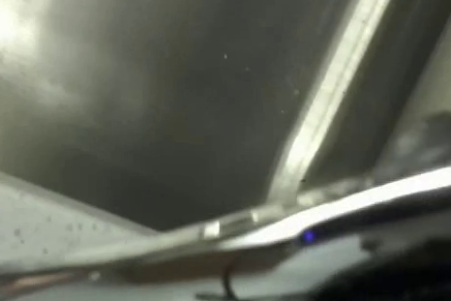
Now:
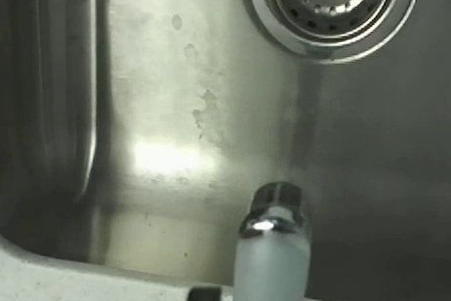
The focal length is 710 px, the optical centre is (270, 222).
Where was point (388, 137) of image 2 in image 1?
out of view
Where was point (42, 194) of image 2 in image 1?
out of view
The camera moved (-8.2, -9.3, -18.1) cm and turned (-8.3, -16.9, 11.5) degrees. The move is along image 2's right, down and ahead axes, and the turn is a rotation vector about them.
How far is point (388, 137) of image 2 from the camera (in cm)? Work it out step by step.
Same point in image 1: out of view, so can't triangulate
Depth by eye ≈ 52.4 cm
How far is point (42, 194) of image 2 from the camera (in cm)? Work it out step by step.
Same point in image 1: out of view, so can't triangulate
Depth by eye ≈ 50.2 cm
